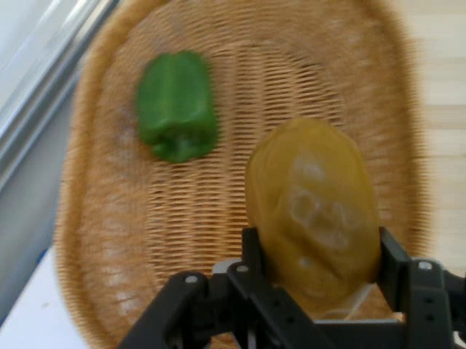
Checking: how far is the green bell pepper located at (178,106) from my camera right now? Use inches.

13.2 in

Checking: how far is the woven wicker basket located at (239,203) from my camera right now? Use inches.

14.6 in

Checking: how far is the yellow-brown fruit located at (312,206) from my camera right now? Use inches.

6.0 in

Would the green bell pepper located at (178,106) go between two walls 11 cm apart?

yes

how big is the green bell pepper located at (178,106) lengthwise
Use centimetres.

9.1 cm

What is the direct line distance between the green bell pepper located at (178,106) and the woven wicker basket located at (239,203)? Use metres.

0.097 m

